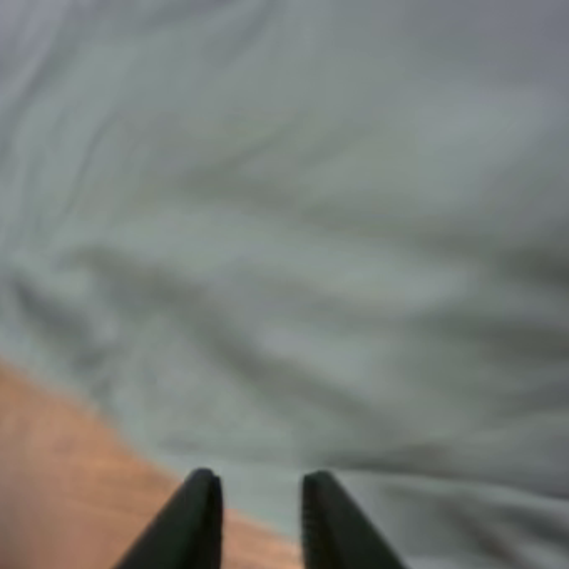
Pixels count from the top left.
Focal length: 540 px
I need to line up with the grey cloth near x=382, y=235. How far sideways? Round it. I'd say 0.05 meters to the right.
